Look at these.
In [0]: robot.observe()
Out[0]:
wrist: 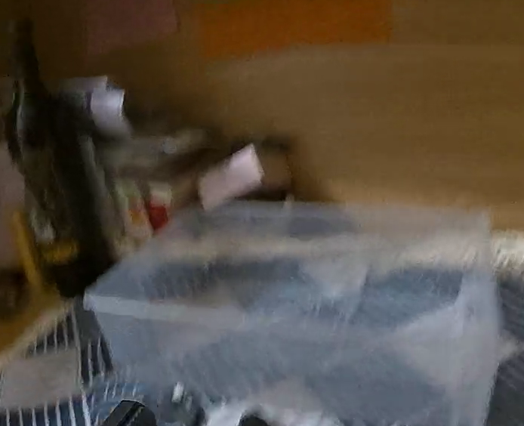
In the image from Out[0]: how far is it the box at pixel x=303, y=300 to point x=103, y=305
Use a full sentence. From the box at pixel x=303, y=300 to point x=103, y=305 it is 17.1 cm.
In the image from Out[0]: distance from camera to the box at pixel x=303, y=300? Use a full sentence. The depth of the box at pixel x=303, y=300 is 38.5 cm.
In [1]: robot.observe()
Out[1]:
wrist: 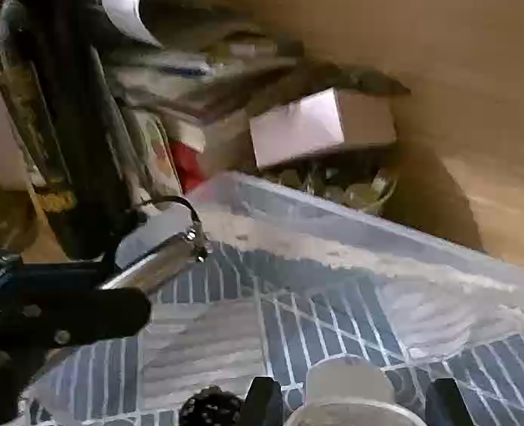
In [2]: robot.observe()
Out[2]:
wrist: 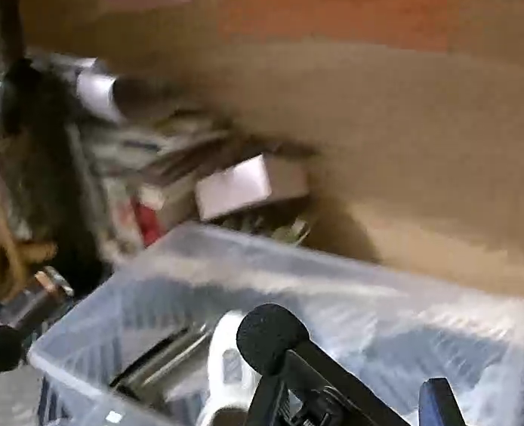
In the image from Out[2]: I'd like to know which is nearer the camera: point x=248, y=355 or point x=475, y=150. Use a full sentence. Between point x=248, y=355 and point x=475, y=150, the lens is nearest to point x=248, y=355.
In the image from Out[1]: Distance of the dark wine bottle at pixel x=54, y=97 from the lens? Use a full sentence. The dark wine bottle at pixel x=54, y=97 lies at roughly 29.1 cm from the camera.
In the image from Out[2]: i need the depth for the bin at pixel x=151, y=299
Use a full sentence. The distance from the camera to the bin at pixel x=151, y=299 is 33.5 cm.
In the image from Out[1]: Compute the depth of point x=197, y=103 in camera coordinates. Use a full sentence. The depth at point x=197, y=103 is 28.9 cm.
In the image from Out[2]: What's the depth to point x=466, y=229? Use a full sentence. The range from the camera to point x=466, y=229 is 35.9 cm.
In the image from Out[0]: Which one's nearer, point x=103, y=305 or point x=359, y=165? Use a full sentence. Looking at point x=103, y=305 and point x=359, y=165, the camera sits closer to point x=103, y=305.
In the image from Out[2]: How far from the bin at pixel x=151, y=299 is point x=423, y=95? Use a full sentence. Measured in 3D, the distance from point x=423, y=95 to the bin at pixel x=151, y=299 is 25.6 cm.
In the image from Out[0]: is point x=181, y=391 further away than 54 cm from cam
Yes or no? No
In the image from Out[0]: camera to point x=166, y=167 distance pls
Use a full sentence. Seen from the camera, point x=166, y=167 lies at a depth of 44.6 cm.
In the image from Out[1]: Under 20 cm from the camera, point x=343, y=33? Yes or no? No
